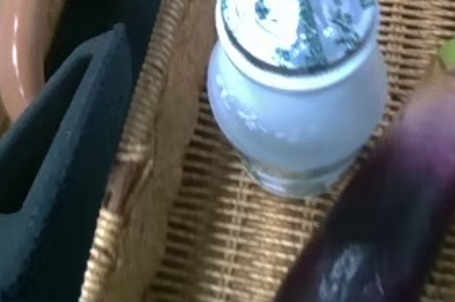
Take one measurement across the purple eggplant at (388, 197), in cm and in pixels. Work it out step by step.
True span ≈ 3.7 cm
Endpoints: (356, 175), (444, 235)
Span in pixels = √((444 − 356)² + (235 − 175)²) = 107 px
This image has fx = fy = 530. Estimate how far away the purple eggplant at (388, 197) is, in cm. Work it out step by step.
Depth = focal length × true span ÷ span in pixels = 530 × 3.7 ÷ 107 = 18.3 cm
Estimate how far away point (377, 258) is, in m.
0.181
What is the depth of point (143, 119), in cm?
18.4
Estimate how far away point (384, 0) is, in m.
0.264
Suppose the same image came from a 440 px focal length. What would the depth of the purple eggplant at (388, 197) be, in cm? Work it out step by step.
Depth = focal length × true span ÷ span in pixels = 440 × 3.7 ÷ 107 = 15.2 cm
